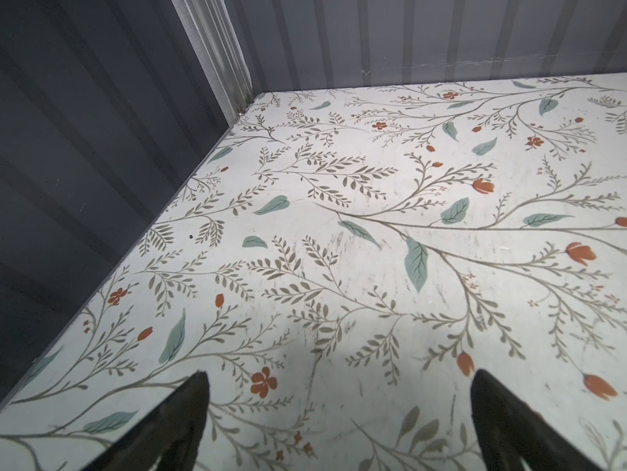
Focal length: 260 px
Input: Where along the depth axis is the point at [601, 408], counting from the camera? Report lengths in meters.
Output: around 0.104m
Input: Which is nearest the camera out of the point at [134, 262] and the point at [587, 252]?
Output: the point at [587, 252]
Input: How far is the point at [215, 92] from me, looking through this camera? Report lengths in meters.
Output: around 0.423m
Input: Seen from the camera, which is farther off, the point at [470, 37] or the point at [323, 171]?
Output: the point at [470, 37]
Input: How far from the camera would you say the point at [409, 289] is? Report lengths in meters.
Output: around 0.160m
